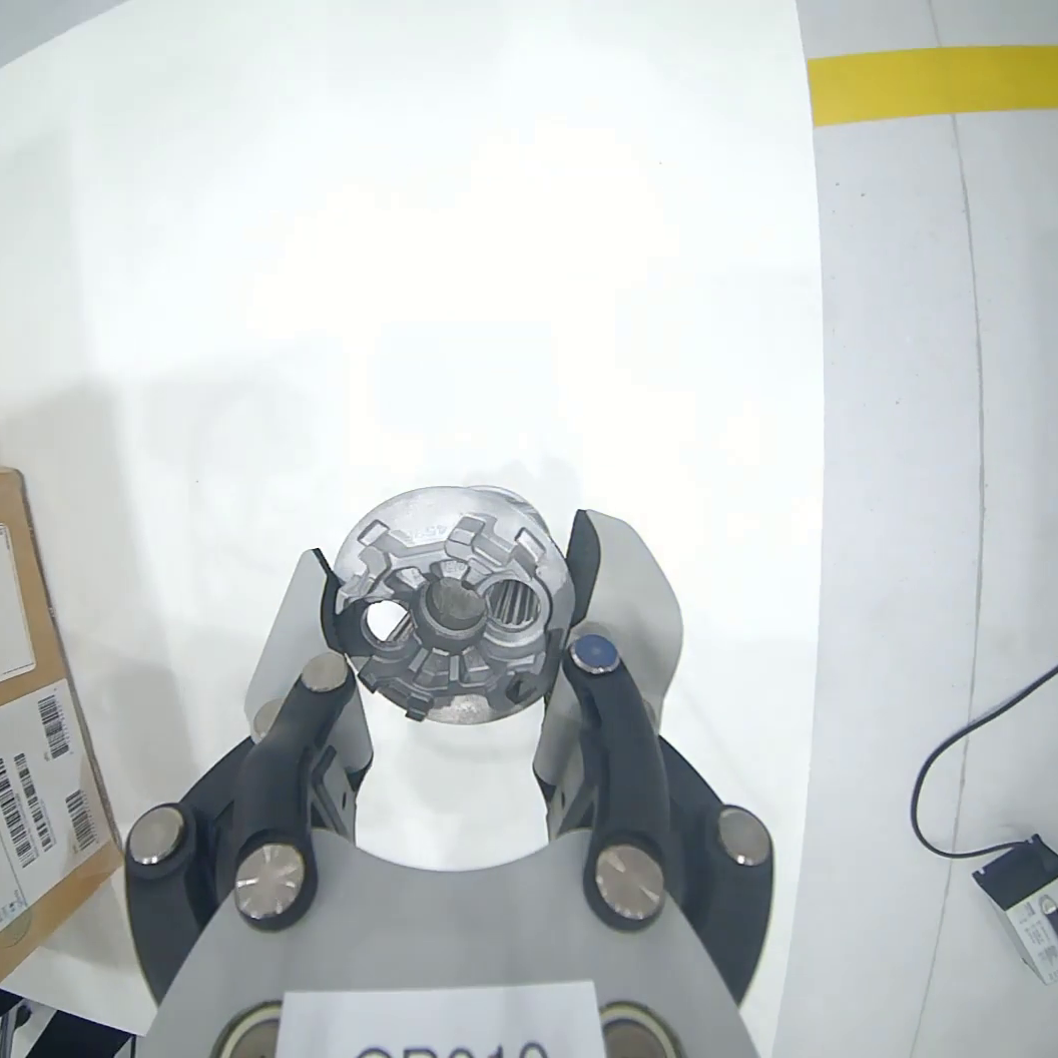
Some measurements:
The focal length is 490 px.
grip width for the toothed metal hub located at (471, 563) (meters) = 0.048
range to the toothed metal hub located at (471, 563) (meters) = 0.100
